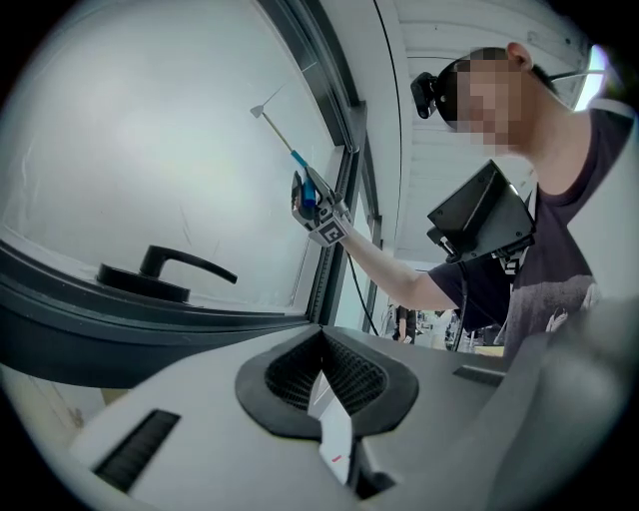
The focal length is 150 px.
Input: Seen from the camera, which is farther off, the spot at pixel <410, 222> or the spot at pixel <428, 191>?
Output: the spot at pixel <410, 222>
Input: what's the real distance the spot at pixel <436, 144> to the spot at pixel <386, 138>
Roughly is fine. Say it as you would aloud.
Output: two feet
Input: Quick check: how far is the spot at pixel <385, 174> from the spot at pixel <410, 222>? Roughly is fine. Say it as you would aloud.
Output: four feet
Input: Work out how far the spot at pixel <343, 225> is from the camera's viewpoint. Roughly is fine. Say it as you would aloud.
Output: one foot
